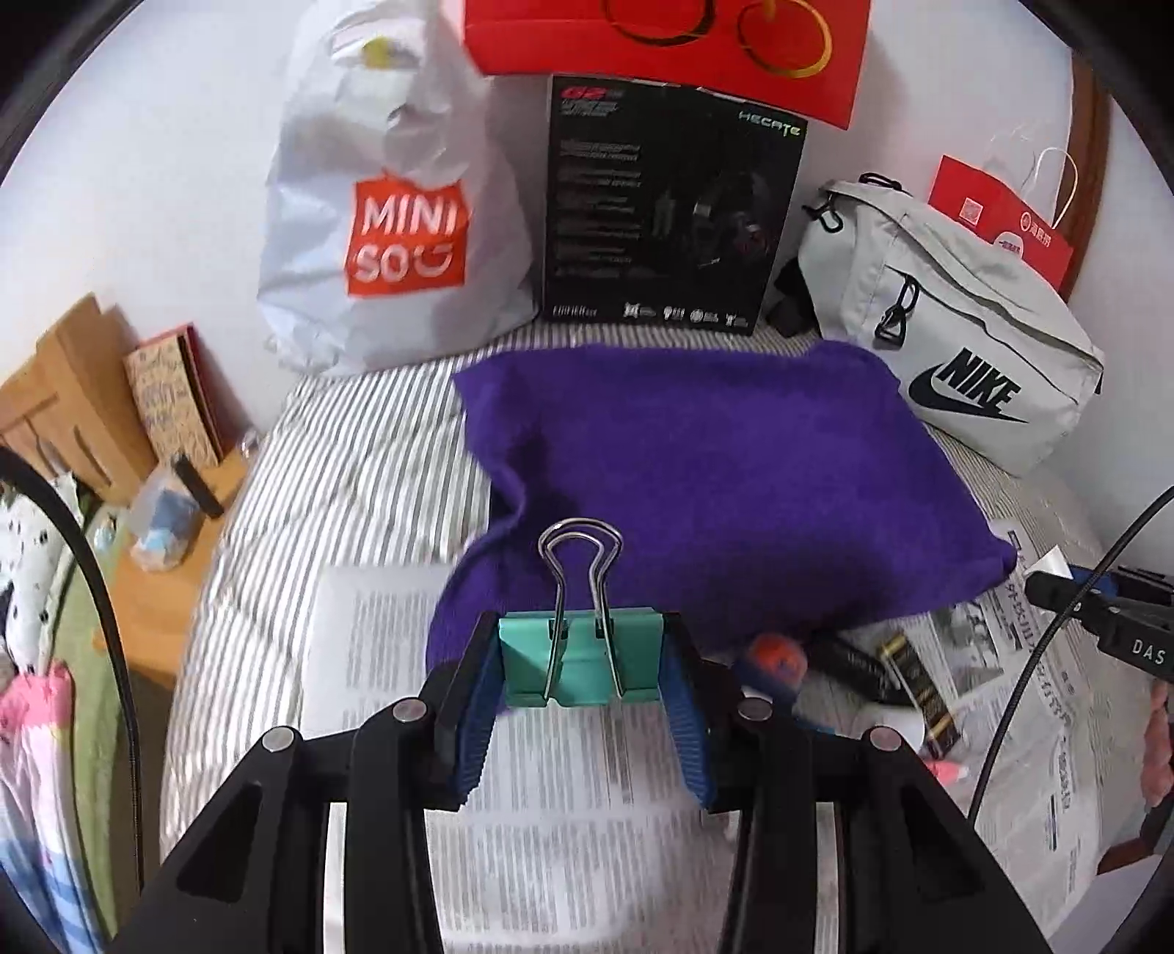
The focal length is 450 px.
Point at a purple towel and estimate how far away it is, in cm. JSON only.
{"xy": [772, 492], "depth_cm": 27.4}
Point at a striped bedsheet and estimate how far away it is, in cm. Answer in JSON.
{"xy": [365, 472], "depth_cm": 27.6}
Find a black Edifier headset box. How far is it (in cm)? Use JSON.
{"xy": [670, 183], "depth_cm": 28.7}
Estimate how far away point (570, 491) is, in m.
0.266
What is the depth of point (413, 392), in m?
0.328
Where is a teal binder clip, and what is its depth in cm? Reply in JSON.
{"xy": [585, 657], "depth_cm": 10.7}
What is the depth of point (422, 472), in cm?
27.8
